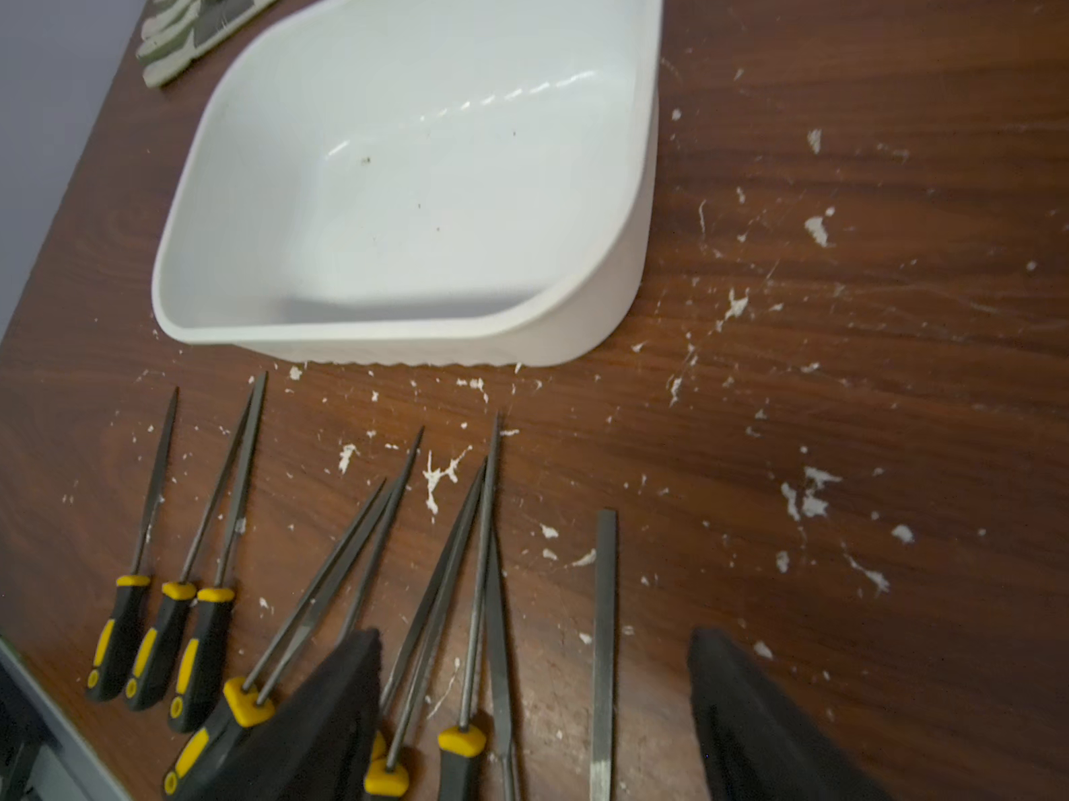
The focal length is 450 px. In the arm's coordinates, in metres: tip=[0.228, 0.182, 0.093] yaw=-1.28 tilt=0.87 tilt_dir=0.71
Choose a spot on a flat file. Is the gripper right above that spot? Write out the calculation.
Flat file: at (606, 624)
Where the gripper would land: (612, 616)
Gap right in the image ≈ -0.002 m
Gap up in the image ≈ -0.003 m
Image right, in the arm's axes = (cos(yaw), sin(yaw)) = (cos(-1.28), sin(-1.28)) = (0.287, -0.958)
Image up, in the arm's axes = (-sin(yaw), cos(yaw)) = (0.958, 0.287)
Move = gap right × image right + gap up × image up = -0.002 × (0.287, -0.958) + (-0.003) × (0.958, 0.287) = (-0.003, 0.001) m
Target = tip + move = (0.228, 0.182) + (-0.003, 0.001) = (0.225, 0.183) m
Length of the move = √((-0.003)² + 0.001²) = 0.003 m
Lined up (within 0.02 m)? 0.003 < 0.02, so yes
